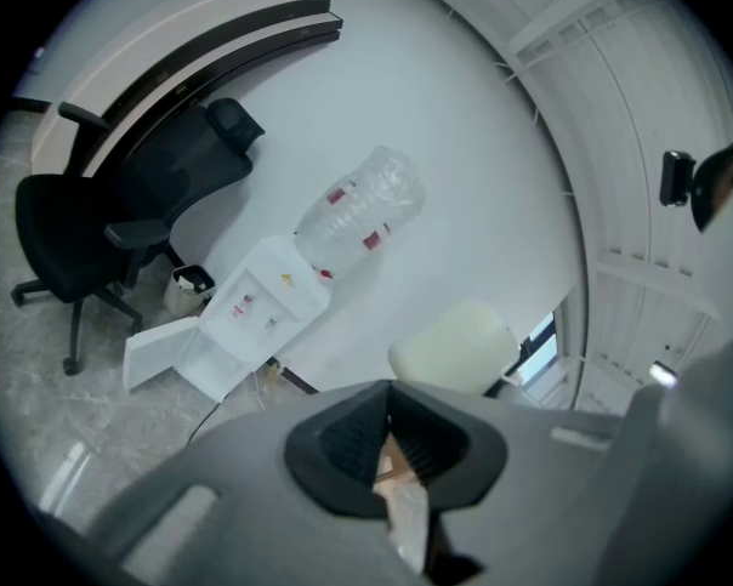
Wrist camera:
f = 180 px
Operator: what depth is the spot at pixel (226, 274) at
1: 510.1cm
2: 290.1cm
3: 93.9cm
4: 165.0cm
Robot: 3
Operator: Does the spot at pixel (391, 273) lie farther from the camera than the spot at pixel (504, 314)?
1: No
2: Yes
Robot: 1
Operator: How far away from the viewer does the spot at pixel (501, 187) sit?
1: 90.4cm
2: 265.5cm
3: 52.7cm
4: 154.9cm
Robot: 1
